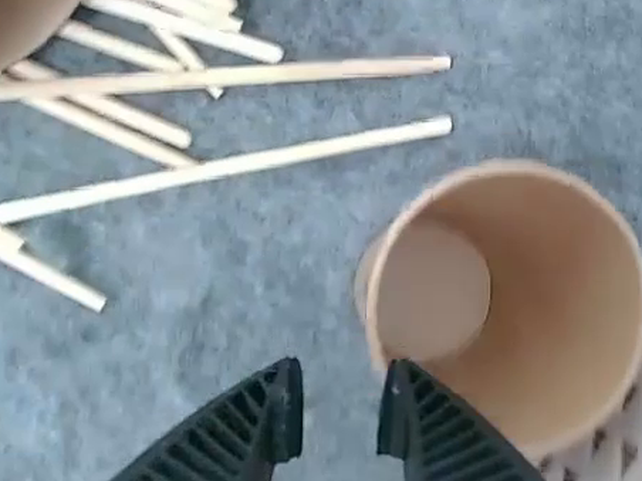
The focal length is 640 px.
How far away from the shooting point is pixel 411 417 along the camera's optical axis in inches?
4.42

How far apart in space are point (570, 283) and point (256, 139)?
11.9 centimetres

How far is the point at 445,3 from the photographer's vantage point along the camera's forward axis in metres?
0.243

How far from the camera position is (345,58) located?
0.239 meters

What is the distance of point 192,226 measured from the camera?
23.3cm

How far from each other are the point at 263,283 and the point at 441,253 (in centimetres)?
6.8

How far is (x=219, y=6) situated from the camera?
0.733 ft

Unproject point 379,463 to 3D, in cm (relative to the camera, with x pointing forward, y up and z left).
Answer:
(24.1, -8.6, -2.3)

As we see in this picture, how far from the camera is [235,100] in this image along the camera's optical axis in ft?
0.772

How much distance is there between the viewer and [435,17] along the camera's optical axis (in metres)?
0.243

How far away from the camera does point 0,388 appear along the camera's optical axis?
0.227 m

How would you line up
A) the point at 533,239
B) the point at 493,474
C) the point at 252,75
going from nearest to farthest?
the point at 493,474, the point at 533,239, the point at 252,75

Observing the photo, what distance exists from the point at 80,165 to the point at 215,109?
5.0 centimetres

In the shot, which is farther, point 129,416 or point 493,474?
point 129,416

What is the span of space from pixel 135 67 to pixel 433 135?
0.109 metres

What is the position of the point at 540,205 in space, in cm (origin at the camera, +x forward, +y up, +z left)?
(18.2, 1.0, -6.3)

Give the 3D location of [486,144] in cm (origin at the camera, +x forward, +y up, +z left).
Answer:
(24.5, 3.7, -6.3)

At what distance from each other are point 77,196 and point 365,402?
0.412ft

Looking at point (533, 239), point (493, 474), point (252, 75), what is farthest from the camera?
point (252, 75)

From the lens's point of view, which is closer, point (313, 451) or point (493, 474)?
point (493, 474)

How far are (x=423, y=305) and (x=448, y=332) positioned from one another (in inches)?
0.57

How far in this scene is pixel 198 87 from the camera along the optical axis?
9.06 inches
